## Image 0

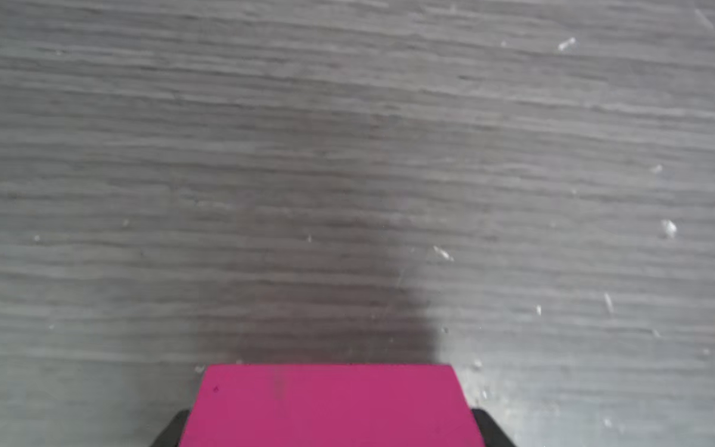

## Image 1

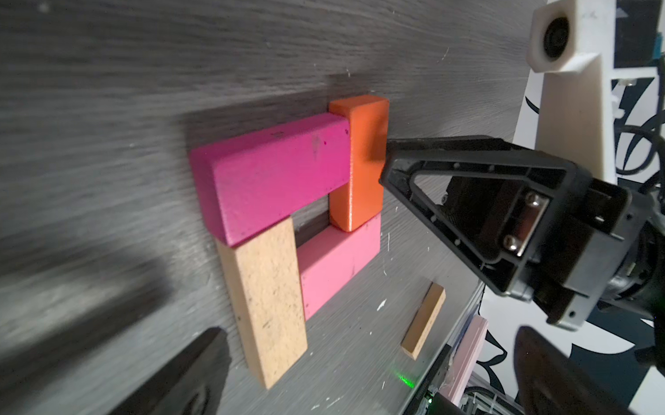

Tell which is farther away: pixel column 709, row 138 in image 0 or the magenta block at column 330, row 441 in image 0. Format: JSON {"result": "pixel column 709, row 138 in image 0"}
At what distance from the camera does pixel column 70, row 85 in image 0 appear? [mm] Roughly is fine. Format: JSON {"result_mm": 85}
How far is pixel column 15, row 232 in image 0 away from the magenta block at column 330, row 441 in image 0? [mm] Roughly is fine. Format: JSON {"result_mm": 85}
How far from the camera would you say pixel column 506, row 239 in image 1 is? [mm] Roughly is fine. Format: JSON {"result_mm": 127}
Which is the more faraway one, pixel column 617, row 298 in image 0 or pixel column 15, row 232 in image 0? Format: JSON {"result": "pixel column 617, row 298 in image 0"}
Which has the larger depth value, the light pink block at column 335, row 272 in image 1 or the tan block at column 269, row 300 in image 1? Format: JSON {"result": "light pink block"}
